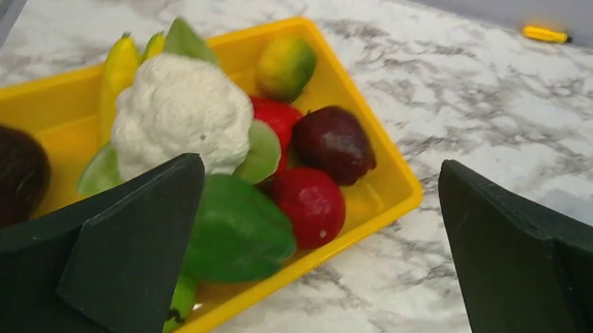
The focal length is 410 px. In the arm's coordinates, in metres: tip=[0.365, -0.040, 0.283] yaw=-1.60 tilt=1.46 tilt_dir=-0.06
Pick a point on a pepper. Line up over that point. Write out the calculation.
Pepper: pixel (242, 241)
Spot straight below the gripper: (251, 276)
Error right in the picture ~ -0.011 m
Error up in the picture ~ 0.016 m
Picture right, in the arm's axes = (cos(yaw), sin(yaw)) = (cos(-1.60), sin(-1.60)) = (-0.029, -1.000)
Picture up, in the arm's axes = (-sin(yaw), cos(yaw)) = (1.000, -0.029)
Move = error right * picture right + error up * picture up = -0.011 * (-0.029, -1.000) + 0.016 * (1.000, -0.029) = (0.016, 0.011) m
Goal = tip + move = (0.365, -0.040) + (0.016, 0.011) = (0.381, -0.029) m
Distance to move = sqrt(0.016**2 + 0.011**2) = 0.019 m
Lined up before moving (within 0.02 m)? 0.019 < 0.02, so yes
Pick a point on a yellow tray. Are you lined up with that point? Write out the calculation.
Yellow tray: pixel (56, 107)
Spot straight below the gripper: (251, 276)
Error right in the picture ~ -0.184 m
Error up in the picture ~ 0.141 m
Picture right, in the arm's axes = (cos(yaw), sin(yaw)) = (cos(-1.60), sin(-1.60)) = (-0.029, -1.000)
Picture up, in the arm's axes = (-sin(yaw), cos(yaw)) = (1.000, -0.029)
Move = error right * picture right + error up * picture up = -0.184 * (-0.029, -1.000) + 0.141 * (1.000, -0.029) = (0.146, 0.180) m
Goal = tip + move = (0.365, -0.040) + (0.146, 0.180) = (0.511, 0.140) m
Distance to move = sqrt(0.146**2 + 0.180**2) = 0.232 m
Lined up (within 0.02 m)? 0.232 >= 0.02, so no
